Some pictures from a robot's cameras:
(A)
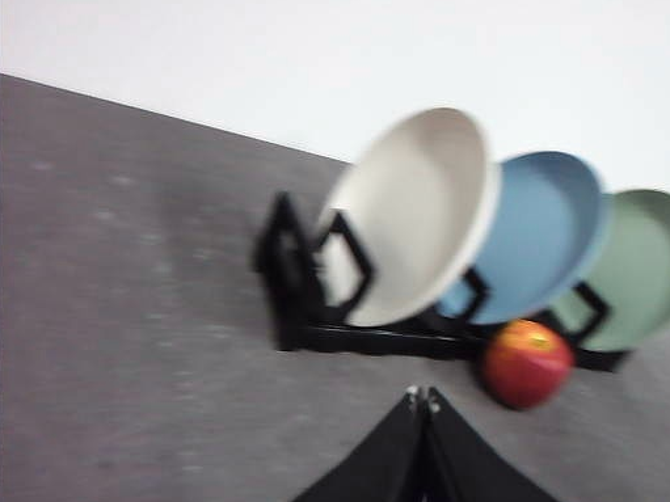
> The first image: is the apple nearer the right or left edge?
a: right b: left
a
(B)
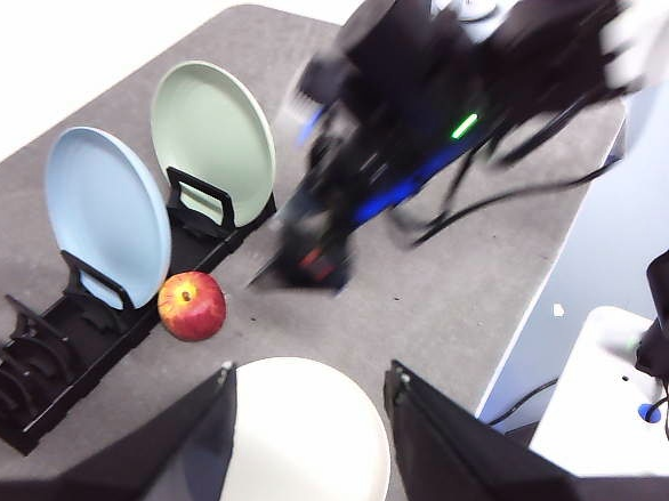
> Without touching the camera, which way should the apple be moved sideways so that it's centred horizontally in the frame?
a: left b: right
b
